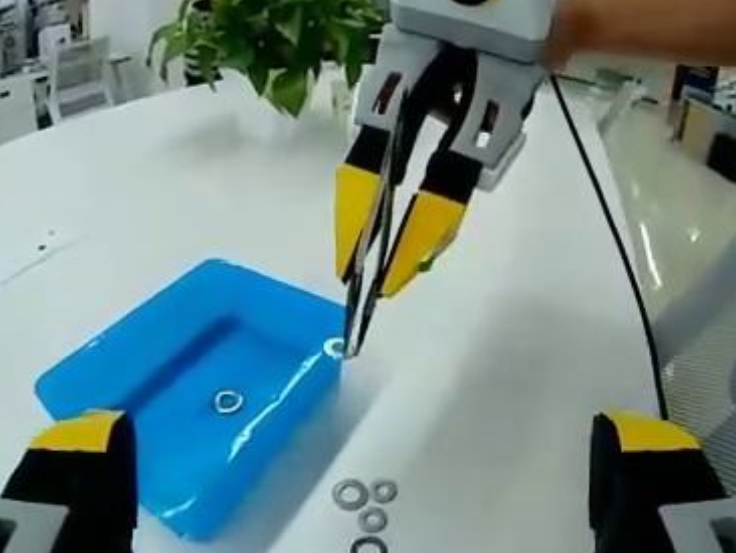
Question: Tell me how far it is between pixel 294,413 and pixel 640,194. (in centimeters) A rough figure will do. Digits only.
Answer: 367

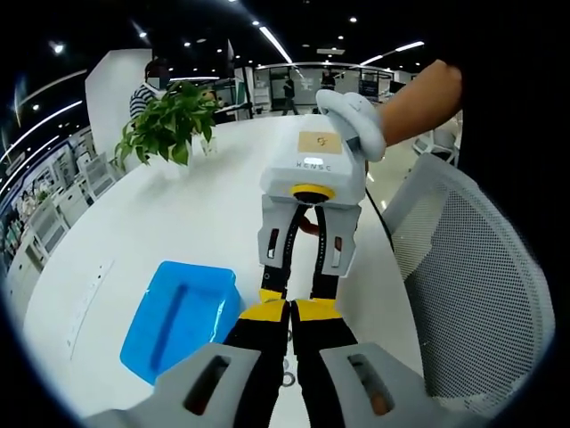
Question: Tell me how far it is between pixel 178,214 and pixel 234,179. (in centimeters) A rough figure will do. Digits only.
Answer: 19

